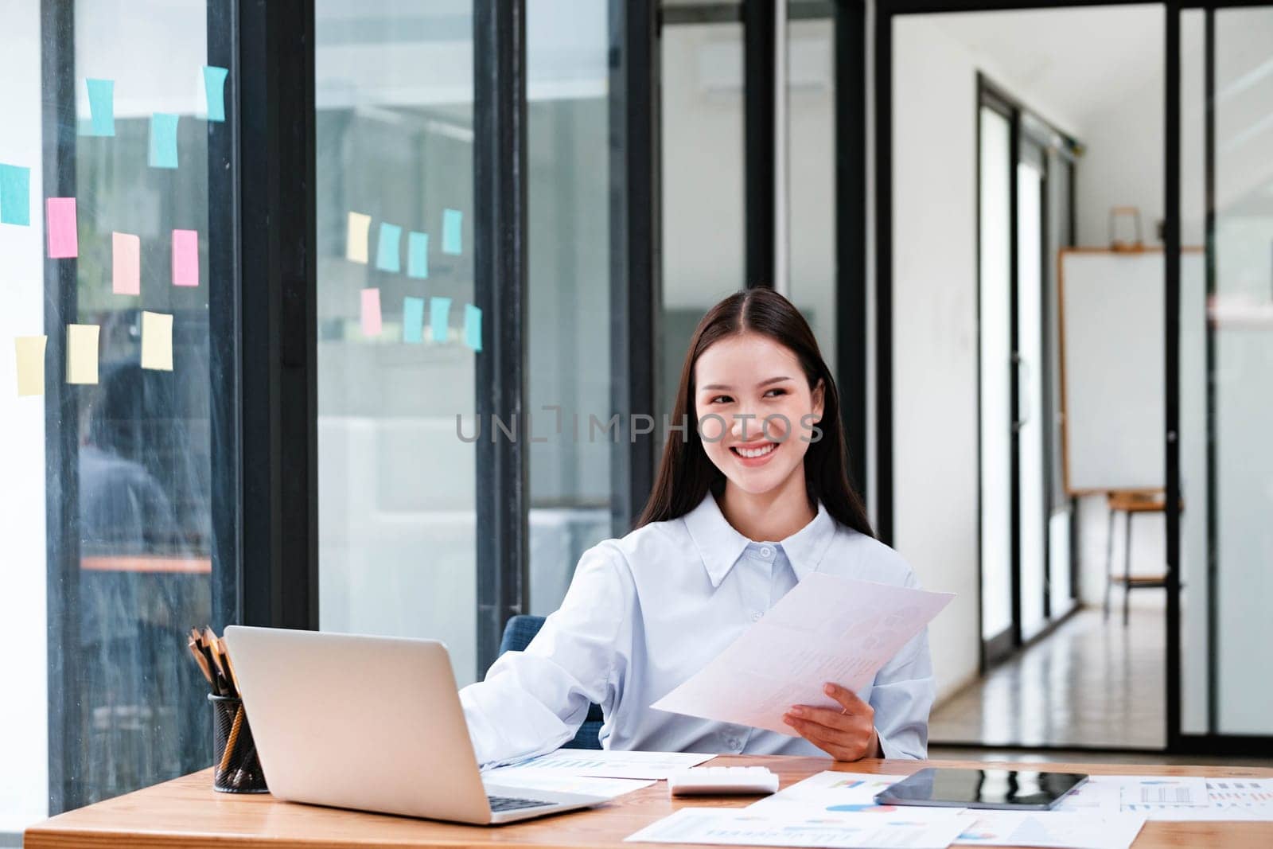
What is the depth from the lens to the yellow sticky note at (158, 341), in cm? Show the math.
Edge pixels: (158, 313), (156, 370)
Actual size parallel to the image plane: about 8.2 cm
Size in the image = sqrt((158 - 156)^2 + (370 - 313)^2) = 57 px
Focal length: about 3370 px
Distance = focal length * actual size / size in the image = 3370 * 8.2 / 57 = 484.8 cm
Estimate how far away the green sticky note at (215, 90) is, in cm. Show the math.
Edge pixels: (215, 66), (212, 121)
Actual size parallel to the image plane: about 8.1 cm
Size in the image = sqrt((215 - 212)^2 + (121 - 66)^2) = 55 px
Distance = focal length * actual size / size in the image = 3370 * 8.1 / 55 = 496.3 cm
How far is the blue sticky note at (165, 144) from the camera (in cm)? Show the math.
Edge pixels: (164, 113), (163, 168)
Actual size parallel to the image plane: about 8.0 cm
Size in the image = sqrt((164 - 163)^2 + (168 - 113)^2) = 55 px
Distance = focal length * actual size / size in the image = 3370 * 8.0 / 55 = 490.2 cm
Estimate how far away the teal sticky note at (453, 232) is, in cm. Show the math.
Edge pixels: (453, 209), (452, 255)
Actual size parallel to the image plane: about 8.0 cm
Size in the image = sqrt((453 - 452)^2 + (255 - 209)^2) = 46 px
Distance = focal length * actual size / size in the image = 3370 * 8.0 / 46 = 586.1 cm
